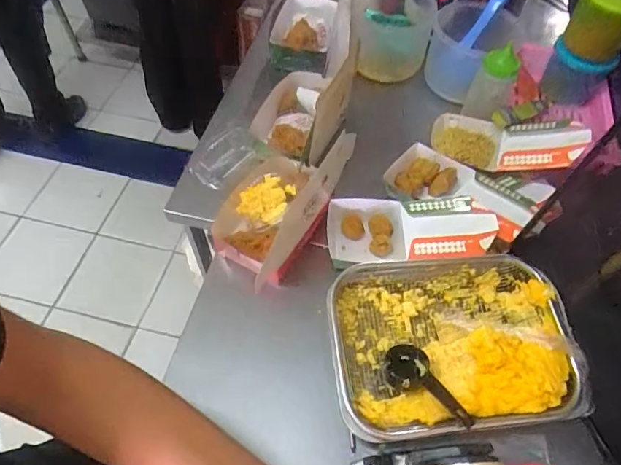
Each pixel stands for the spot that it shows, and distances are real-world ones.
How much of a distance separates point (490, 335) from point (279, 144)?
43.0 centimetres

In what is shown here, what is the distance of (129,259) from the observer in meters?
1.59

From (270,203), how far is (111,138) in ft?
4.26

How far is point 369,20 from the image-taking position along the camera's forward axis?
0.82 m

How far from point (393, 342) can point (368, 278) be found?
92 millimetres

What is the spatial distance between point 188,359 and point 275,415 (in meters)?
0.14

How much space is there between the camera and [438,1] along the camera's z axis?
2.951ft

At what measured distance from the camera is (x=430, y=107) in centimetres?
97.7

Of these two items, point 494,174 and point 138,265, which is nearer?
point 494,174

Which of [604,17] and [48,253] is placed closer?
[604,17]

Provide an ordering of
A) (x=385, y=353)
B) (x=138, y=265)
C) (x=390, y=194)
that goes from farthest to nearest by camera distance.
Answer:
(x=138, y=265) → (x=390, y=194) → (x=385, y=353)

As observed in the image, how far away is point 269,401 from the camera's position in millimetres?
649

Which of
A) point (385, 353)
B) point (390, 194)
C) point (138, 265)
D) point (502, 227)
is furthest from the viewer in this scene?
point (138, 265)

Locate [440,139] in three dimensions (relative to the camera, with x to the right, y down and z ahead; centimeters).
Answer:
(23.3, -16.7, 82.4)

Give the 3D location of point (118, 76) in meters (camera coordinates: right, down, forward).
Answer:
(-0.799, -0.652, 1.961)

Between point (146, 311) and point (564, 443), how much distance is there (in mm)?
1345

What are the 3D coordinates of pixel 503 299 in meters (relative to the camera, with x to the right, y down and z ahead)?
(0.273, 0.094, 0.644)

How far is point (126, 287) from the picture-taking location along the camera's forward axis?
159.5 cm

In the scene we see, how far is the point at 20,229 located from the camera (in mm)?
1587

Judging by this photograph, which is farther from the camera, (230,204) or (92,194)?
(92,194)

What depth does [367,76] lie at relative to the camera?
0.90 meters

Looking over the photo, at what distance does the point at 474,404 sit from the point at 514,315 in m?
0.16

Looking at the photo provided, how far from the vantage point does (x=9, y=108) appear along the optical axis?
1.62 meters
